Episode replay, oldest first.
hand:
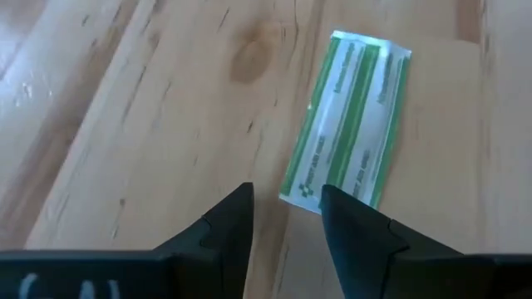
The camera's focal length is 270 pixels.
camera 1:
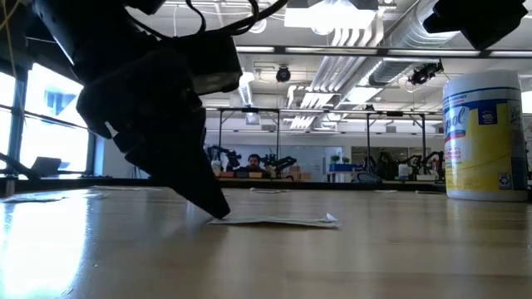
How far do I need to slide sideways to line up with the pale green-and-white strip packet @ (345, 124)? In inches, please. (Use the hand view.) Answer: right by 1 in
